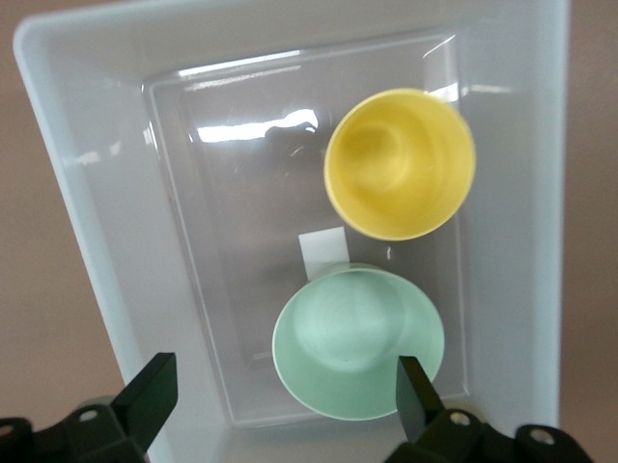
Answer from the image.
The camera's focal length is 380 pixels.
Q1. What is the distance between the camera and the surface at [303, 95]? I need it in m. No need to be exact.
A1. The surface at [303, 95] sits about 0.26 m away.

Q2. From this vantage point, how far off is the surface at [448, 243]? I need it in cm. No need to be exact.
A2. Somewhere near 29 cm.

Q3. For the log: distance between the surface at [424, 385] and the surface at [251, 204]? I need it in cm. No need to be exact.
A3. 19 cm or so.

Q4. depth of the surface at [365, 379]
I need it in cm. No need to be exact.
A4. Roughly 30 cm from the viewpoint.

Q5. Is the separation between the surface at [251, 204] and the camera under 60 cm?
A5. yes

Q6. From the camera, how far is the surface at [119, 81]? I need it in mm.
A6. 233 mm.

